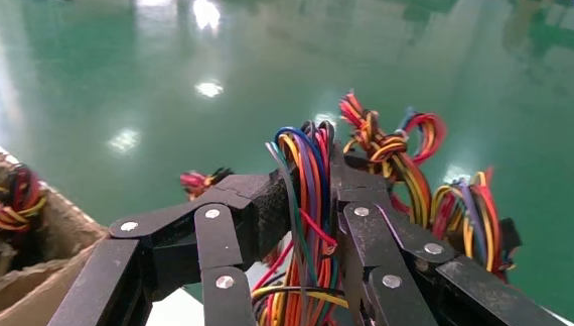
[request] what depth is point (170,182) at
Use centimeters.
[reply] 180.7 centimeters
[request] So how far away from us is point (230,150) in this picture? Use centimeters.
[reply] 200.6 centimeters
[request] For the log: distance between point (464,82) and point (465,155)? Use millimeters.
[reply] 818 millimeters
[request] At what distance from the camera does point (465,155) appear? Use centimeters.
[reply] 216.5 centimeters
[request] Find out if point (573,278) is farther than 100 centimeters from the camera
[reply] yes
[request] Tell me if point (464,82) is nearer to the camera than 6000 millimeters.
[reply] yes
